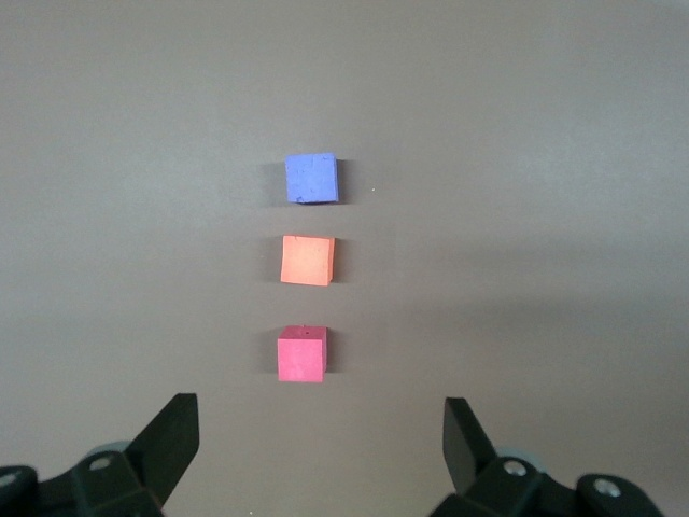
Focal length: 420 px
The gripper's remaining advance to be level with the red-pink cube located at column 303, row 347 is 38.2 cm.
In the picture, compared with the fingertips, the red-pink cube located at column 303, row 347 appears higher.
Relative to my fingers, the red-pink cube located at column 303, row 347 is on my left.
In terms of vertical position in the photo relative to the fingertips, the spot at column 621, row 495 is further down.
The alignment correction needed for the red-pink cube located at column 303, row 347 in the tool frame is 5.0 cm to the left and 8.3 cm down.
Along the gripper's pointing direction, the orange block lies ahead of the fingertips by 37.4 cm.
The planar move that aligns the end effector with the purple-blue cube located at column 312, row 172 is 3.4 cm to the left and 14.3 cm up.
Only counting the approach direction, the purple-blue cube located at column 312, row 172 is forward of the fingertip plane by 37.2 cm.
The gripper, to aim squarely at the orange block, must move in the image up.
